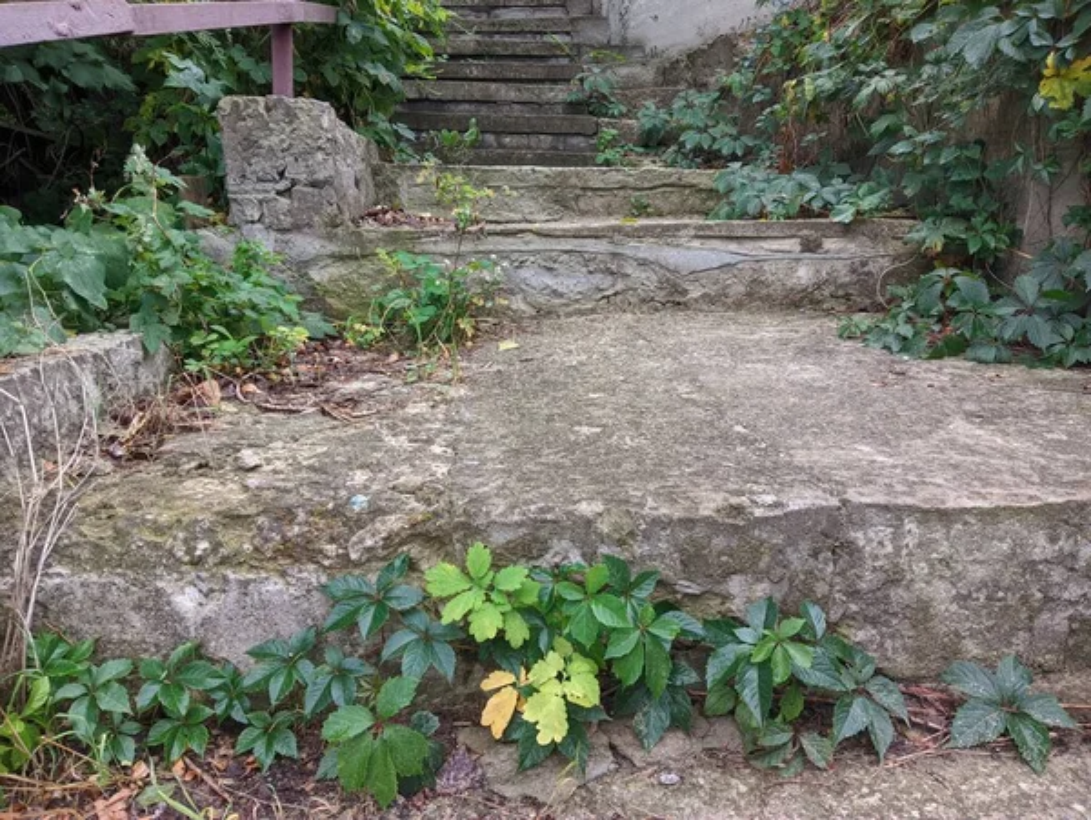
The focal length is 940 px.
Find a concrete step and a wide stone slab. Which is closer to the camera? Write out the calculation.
Concrete step: at (628, 479), depth ~ 143.0 cm
Wide stone slab: at (624, 262), depth ~ 233.6 cm
Compare the depths: 143.0 < 233.6
Closer to the camera: concrete step
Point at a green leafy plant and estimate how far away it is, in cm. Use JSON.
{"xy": [428, 304], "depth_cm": 214.4}
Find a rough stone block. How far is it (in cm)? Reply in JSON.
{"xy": [295, 162], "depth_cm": 220.1}
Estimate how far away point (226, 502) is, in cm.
140.8
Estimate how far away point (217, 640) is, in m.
1.385
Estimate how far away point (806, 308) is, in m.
2.366
